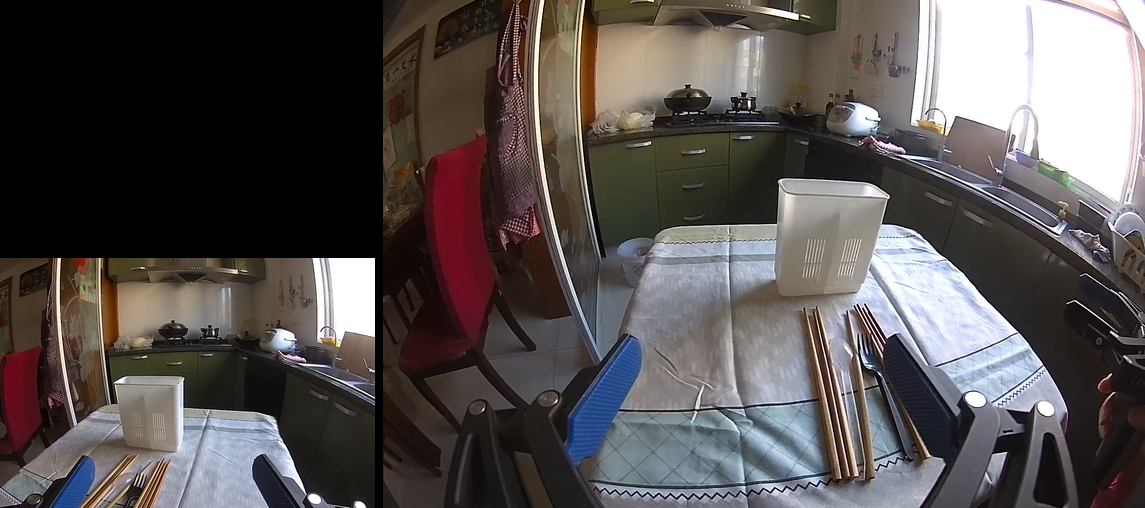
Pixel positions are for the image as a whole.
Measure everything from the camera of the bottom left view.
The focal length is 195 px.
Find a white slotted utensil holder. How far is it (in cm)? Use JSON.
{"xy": [152, 410], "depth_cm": 39.7}
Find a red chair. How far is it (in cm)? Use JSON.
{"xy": [21, 391], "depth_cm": 93.2}
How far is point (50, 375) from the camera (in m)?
1.177
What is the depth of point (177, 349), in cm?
181.1
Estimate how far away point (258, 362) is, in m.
1.348
